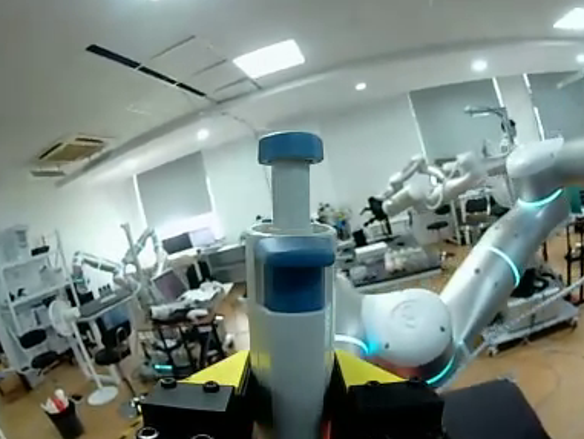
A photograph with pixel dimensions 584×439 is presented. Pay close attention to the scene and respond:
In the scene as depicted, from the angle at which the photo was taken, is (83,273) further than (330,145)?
No

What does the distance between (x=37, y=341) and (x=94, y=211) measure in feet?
10.958

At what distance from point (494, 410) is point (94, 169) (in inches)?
202.45

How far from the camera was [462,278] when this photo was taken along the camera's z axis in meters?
0.433

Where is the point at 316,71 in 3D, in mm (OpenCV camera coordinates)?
(282, -1699, 3459)

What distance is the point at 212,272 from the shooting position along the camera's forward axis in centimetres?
559.3

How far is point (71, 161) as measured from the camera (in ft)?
12.904

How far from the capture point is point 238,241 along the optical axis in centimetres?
553.0

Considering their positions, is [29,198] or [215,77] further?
[29,198]

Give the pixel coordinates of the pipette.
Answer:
(290, 284)

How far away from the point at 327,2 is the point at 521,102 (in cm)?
446.0

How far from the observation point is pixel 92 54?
1.743 m

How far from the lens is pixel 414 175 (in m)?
2.698

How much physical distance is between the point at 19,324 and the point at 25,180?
6.884ft

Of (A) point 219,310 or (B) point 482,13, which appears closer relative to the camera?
(B) point 482,13

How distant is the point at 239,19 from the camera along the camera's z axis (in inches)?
79.62

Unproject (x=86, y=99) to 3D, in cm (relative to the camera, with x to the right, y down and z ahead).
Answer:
(-181.6, -108.8, 233.2)

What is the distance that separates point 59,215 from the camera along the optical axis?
4.249 metres
